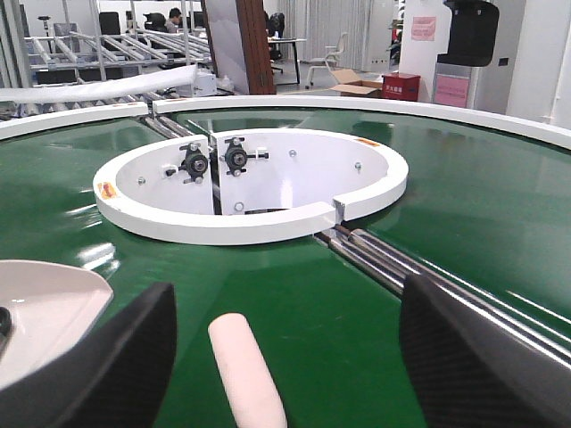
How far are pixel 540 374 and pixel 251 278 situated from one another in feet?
1.740

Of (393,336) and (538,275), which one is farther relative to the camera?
(538,275)

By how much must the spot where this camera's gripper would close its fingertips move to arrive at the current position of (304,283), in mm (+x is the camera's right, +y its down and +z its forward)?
(25, 81, 465)

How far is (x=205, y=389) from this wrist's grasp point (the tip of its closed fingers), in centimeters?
35.0

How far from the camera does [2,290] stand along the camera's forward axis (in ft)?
1.796

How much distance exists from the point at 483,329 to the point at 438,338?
7.5 centimetres

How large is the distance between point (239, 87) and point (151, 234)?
164.6 centimetres

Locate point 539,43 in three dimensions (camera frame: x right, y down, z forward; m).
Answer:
(1.787, -1.111, 3.135)

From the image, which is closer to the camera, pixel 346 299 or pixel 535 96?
pixel 346 299

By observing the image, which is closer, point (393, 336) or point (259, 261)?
point (393, 336)

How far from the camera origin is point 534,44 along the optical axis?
10.356 ft

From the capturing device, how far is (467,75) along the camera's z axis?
317.9 centimetres

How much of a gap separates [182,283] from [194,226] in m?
0.105

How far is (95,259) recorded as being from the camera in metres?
0.645

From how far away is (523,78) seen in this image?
327.8 cm

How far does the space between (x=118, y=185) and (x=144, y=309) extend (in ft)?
2.591

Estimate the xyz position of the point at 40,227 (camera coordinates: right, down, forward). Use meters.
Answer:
(-0.408, 0.046, 0.740)

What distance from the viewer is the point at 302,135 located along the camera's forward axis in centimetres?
117.6

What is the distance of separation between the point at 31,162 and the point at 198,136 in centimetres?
39.9

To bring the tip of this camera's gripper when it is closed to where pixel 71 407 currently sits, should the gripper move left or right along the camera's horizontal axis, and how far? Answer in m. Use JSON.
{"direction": "left", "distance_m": 0.031}

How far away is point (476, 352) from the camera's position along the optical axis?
0.082m

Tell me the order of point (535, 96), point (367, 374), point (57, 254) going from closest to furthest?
1. point (367, 374)
2. point (57, 254)
3. point (535, 96)

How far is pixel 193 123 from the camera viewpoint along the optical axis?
57.28 inches

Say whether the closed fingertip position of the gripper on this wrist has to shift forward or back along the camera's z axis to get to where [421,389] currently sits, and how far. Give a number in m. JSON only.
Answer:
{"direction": "back", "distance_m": 0.025}

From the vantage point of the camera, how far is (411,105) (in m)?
1.559

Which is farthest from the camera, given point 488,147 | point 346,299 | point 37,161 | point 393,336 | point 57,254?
point 488,147

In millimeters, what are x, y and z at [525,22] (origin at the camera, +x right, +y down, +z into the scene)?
(1704, -1269, 3168)
